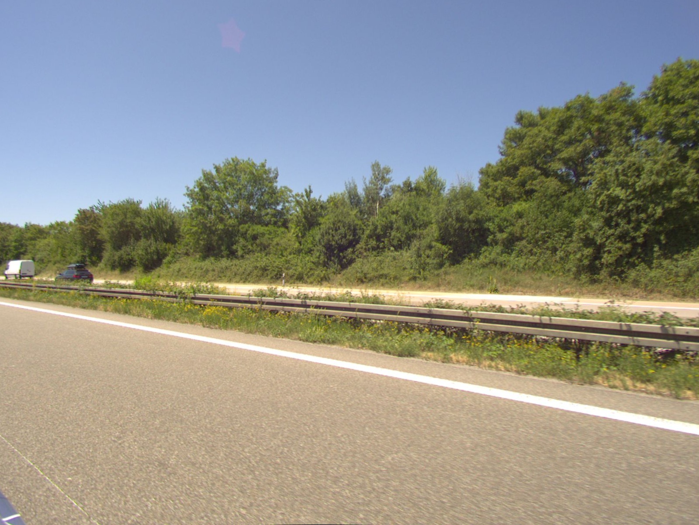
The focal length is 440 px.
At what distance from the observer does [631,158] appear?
25.5 m

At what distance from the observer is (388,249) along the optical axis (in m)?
37.3

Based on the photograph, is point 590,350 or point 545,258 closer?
point 590,350

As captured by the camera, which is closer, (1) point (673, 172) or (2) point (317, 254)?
(1) point (673, 172)

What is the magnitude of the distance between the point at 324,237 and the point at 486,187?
1435 centimetres

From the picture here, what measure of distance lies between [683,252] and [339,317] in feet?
78.8

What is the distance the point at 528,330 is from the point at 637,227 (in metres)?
22.8

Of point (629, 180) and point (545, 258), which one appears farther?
point (545, 258)

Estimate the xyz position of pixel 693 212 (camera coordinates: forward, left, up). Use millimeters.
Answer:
(25165, -18818, 2681)

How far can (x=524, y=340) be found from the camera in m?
7.15

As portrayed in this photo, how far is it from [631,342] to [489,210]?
27676 mm

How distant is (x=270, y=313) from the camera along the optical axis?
1090 cm

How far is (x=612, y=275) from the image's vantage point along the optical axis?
2584cm

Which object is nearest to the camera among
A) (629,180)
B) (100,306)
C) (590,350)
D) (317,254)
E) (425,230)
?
(590,350)

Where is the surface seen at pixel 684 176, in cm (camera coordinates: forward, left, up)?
(2548, -1856, 463)

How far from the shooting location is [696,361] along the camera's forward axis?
6.00m

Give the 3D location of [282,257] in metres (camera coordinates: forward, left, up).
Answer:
(43.51, 6.78, 0.46)

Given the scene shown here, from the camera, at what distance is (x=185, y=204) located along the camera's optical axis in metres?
54.3

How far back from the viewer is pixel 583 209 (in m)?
29.1

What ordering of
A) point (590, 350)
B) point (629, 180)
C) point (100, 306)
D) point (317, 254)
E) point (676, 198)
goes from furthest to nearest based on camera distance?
point (317, 254) > point (629, 180) > point (676, 198) > point (100, 306) > point (590, 350)

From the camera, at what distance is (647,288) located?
24394 millimetres

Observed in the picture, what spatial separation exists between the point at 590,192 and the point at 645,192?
284 centimetres

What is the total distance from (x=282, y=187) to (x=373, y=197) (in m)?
18.6
